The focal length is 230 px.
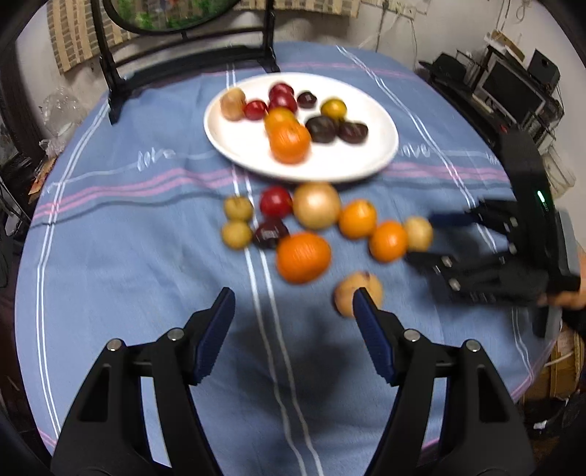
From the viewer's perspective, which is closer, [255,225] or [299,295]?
[299,295]

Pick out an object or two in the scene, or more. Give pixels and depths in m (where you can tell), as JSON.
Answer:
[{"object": "white plate", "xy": [238, 146], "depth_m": 0.254}, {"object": "round table", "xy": [92, 256]}, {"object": "tan fruit", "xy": [366, 285]}, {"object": "black chair", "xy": [117, 80]}, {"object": "large orange", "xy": [303, 257], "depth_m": 0.167}]

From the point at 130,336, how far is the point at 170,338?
0.14 metres

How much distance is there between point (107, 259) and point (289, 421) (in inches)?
9.22

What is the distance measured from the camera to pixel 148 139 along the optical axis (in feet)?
0.86

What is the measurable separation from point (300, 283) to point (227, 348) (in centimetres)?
8.1

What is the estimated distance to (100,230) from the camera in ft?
0.62

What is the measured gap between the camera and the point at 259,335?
0.547 ft

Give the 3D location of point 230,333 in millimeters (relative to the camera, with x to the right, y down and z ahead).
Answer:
(-51, 82, 165)

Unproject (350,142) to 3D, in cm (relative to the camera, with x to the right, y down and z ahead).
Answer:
(7.5, -11.7, 27.0)

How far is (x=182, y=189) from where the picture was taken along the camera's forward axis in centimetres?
22.1

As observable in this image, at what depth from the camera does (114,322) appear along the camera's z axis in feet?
0.50

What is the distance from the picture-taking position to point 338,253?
210 millimetres

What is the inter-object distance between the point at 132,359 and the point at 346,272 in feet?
0.59

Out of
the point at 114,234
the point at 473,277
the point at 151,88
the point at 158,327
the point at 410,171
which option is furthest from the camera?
the point at 151,88

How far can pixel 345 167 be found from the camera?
253mm

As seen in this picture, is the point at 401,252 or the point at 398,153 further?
the point at 398,153

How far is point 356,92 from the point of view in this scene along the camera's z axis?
1.014 ft
